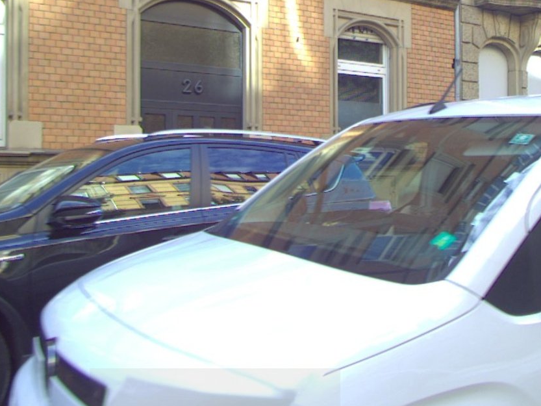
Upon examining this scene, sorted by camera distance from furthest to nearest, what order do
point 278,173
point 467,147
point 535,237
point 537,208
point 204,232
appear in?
point 278,173 > point 204,232 > point 467,147 > point 535,237 > point 537,208

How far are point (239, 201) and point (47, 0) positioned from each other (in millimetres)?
5291

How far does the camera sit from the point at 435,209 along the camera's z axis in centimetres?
350

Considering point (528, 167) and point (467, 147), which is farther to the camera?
point (467, 147)

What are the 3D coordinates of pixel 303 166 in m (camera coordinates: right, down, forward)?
(0.17, -0.18, 3.25)

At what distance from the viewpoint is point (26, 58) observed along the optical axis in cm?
721

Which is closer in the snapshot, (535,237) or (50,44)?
(535,237)

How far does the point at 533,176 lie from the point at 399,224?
1691 millimetres

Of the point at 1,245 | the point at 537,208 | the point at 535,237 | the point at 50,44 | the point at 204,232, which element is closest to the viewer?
the point at 537,208

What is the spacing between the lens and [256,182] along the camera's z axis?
10.1ft

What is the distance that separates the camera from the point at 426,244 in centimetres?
345

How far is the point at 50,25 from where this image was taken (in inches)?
288

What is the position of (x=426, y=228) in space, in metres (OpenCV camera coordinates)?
(0.88, 0.14, 3.58)

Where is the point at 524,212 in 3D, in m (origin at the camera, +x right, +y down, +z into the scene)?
(0.76, 0.02, 1.91)

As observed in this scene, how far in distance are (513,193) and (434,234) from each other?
1.52m

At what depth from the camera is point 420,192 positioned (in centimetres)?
376

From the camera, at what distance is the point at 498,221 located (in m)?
1.86

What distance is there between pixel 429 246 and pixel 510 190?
59.9 inches

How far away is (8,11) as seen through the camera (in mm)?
7110

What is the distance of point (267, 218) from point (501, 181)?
140 cm

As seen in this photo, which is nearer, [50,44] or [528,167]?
[528,167]

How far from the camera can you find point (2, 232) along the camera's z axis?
3.60 meters

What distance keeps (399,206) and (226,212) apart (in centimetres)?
109
